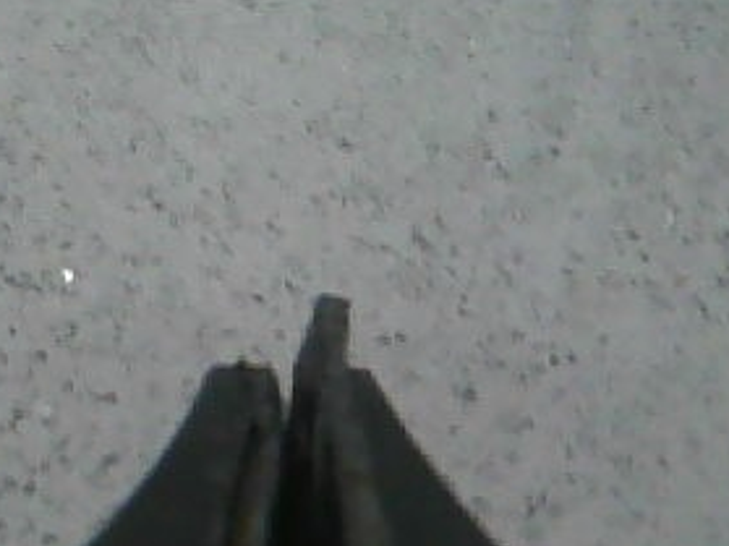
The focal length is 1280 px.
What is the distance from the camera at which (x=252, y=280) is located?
0.25 meters

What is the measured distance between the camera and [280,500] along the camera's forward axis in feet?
0.37

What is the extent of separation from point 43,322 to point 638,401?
0.11 meters

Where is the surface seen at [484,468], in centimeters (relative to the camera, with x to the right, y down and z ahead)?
(1.9, 3.1, 21.1)

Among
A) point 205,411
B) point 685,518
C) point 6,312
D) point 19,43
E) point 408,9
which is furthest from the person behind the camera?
point 408,9

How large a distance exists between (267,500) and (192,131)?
20.1cm

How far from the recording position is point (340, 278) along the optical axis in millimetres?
252

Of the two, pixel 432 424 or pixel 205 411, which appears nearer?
pixel 205 411

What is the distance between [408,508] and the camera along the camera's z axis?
92mm

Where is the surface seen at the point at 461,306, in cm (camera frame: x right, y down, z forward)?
(1.8, 0.6, 24.8)

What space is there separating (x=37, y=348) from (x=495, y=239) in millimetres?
97

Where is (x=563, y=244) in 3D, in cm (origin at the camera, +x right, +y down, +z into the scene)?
(4.1, -0.6, 26.9)

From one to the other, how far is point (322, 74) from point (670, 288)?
0.11 m

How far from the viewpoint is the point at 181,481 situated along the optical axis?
0.10 meters

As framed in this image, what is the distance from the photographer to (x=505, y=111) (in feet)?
1.04

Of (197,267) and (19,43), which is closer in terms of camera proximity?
(197,267)

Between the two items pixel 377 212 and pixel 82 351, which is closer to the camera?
pixel 82 351

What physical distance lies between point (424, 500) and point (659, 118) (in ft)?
0.80

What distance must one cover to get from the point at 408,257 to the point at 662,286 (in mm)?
50

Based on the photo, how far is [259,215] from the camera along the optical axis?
26.9 cm

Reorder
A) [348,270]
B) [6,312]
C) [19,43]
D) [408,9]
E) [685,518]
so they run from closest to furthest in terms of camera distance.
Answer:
[685,518]
[6,312]
[348,270]
[19,43]
[408,9]

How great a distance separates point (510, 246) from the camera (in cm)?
26.7

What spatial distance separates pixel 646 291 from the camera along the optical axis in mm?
258
